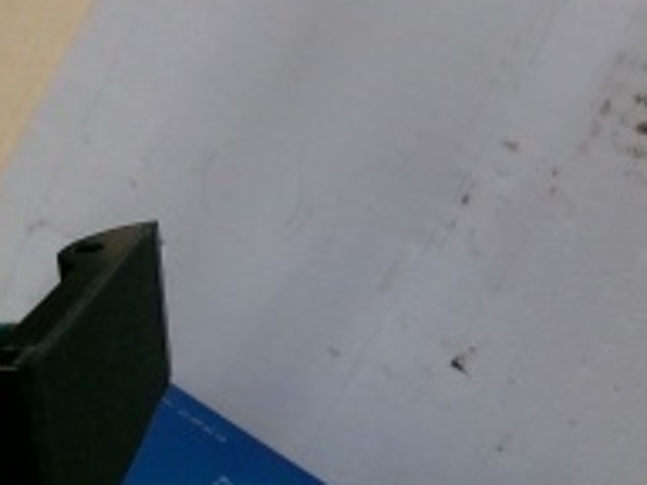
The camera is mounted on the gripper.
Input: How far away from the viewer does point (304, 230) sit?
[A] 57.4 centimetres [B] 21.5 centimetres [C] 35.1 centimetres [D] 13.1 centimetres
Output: [C] 35.1 centimetres
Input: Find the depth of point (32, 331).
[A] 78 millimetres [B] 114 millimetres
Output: [A] 78 millimetres
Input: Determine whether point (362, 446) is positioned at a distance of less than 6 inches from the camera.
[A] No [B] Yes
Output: [A] No
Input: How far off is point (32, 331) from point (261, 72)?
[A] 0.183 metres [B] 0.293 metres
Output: [B] 0.293 metres
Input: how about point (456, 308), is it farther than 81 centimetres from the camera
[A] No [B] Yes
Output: [A] No
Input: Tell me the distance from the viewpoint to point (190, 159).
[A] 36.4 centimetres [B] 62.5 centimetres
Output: [A] 36.4 centimetres
